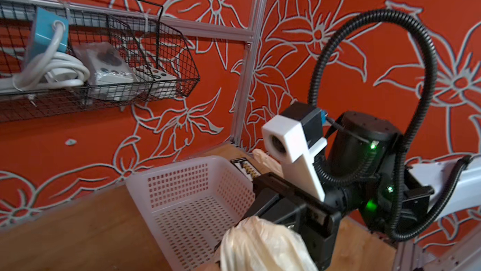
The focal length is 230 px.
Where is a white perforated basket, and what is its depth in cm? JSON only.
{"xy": [192, 197], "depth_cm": 66.0}
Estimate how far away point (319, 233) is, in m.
0.205
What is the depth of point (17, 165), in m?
0.472
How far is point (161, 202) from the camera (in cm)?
59.8
